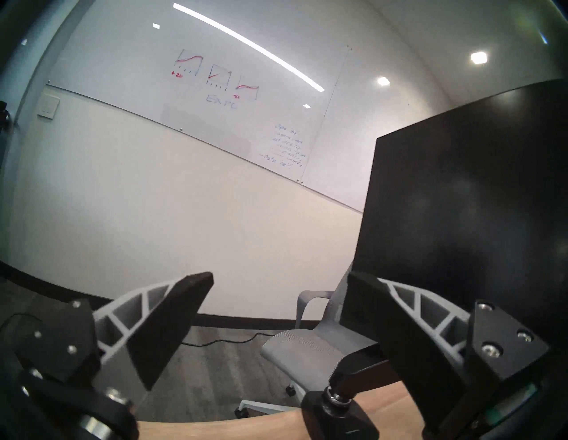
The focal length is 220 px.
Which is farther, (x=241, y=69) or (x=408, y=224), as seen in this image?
(x=241, y=69)

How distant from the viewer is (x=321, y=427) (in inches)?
10.21

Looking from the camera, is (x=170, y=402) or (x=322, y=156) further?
(x=322, y=156)

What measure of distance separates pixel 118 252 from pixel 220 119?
3.391ft

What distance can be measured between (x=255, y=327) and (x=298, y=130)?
162.2 cm

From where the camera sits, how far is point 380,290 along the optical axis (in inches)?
3.41

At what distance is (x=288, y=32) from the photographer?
135.4 cm

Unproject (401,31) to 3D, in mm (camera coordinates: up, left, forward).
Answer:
(1927, -1202, 1762)

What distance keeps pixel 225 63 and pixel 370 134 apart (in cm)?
133.4

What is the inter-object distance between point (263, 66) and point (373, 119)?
3.539 feet

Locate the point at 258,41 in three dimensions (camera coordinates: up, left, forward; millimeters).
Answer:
(1199, 168, 1280)

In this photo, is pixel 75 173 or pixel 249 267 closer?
pixel 75 173

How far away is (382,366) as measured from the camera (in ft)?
0.922

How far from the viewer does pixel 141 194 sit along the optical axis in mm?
1198

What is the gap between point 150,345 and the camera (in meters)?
0.067

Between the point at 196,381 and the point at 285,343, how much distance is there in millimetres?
650

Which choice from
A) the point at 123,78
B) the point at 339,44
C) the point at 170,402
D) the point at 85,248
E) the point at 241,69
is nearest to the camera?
the point at 170,402

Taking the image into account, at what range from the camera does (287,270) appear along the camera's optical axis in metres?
1.790

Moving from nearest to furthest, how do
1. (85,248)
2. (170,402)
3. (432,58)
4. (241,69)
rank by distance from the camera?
(170,402), (85,248), (241,69), (432,58)

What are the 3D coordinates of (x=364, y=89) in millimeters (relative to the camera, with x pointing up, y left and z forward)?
(1137, -704, 1742)

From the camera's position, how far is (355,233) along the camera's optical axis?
2038 millimetres

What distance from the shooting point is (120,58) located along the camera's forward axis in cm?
96.2

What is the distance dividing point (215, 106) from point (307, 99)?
68.1 cm
